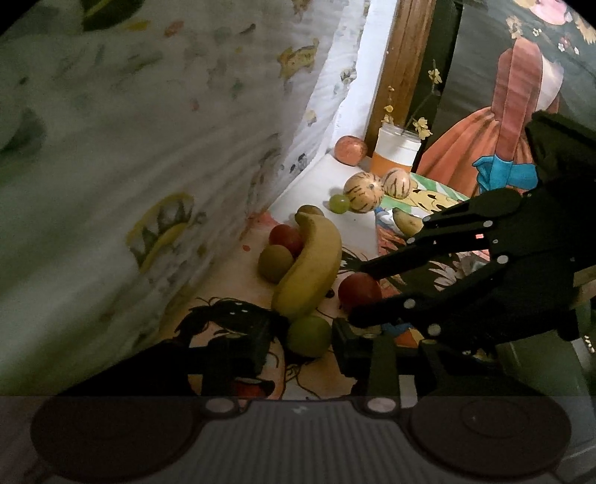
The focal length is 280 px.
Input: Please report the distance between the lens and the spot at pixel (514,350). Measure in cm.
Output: approx. 19.0 centimeters
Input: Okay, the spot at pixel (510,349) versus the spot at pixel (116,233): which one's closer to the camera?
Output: the spot at pixel (116,233)
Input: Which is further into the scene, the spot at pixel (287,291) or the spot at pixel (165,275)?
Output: the spot at pixel (287,291)
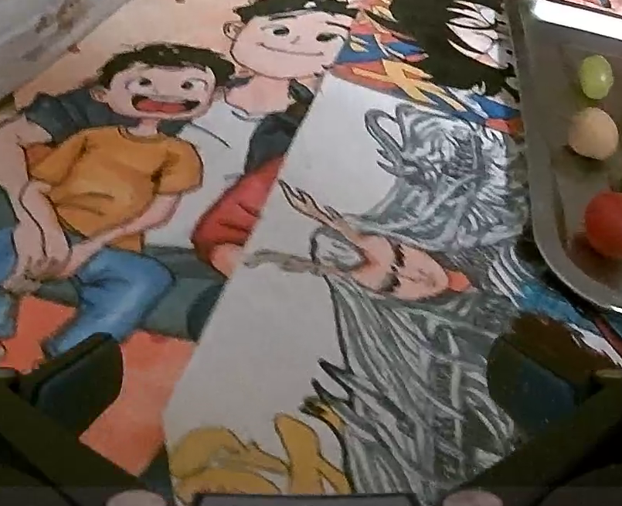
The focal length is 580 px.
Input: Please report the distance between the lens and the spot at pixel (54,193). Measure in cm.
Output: approx. 23.1 centimeters
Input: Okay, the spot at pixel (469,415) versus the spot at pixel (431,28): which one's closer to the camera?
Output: the spot at pixel (469,415)
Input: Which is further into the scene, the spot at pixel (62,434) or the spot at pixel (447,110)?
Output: the spot at pixel (447,110)
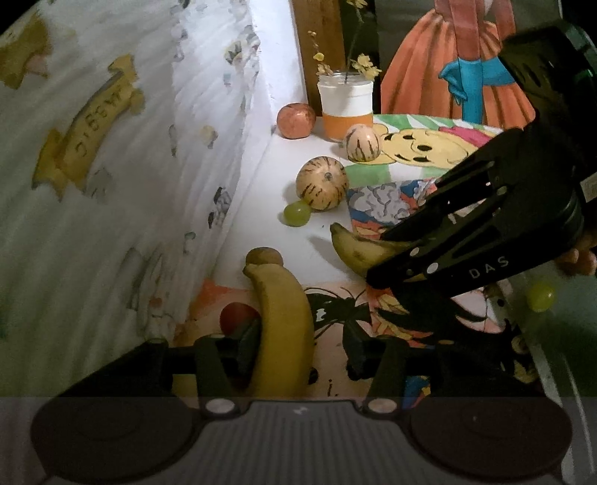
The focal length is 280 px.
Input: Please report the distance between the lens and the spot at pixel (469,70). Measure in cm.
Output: approx. 49.0 centimeters
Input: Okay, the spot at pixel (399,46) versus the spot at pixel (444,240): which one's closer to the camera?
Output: the spot at pixel (444,240)
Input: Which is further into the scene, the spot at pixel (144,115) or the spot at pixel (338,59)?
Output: the spot at pixel (338,59)
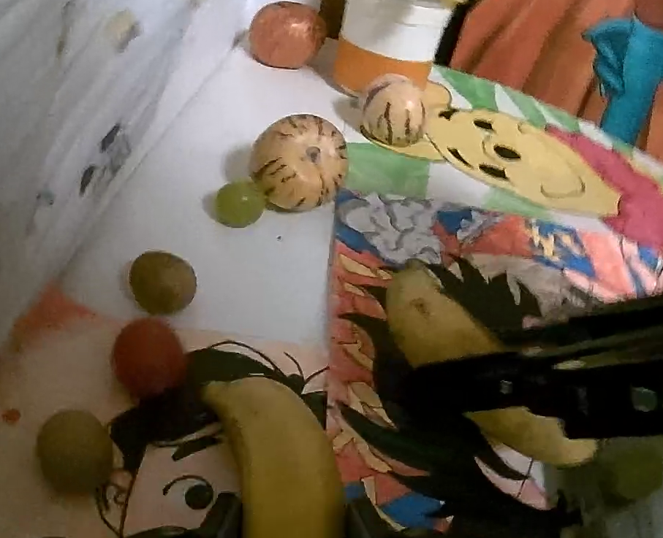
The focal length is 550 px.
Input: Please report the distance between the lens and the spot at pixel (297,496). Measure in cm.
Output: approx. 12.7 centimeters
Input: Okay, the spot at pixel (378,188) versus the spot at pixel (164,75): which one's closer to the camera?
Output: the spot at pixel (164,75)
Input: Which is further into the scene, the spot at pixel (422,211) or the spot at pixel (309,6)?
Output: the spot at pixel (309,6)
